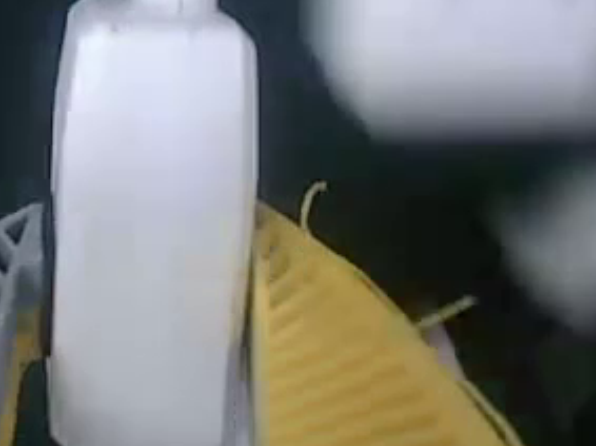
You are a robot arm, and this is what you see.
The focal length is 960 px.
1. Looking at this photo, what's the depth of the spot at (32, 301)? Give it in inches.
around 4.3 inches
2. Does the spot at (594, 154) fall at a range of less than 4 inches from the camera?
no
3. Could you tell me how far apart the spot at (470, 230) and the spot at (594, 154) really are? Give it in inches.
around 1.0 inches
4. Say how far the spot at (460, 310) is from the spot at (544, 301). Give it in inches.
around 0.6 inches
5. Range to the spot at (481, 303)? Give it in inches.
around 7.2 inches
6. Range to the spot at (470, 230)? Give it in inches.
around 7.0 inches
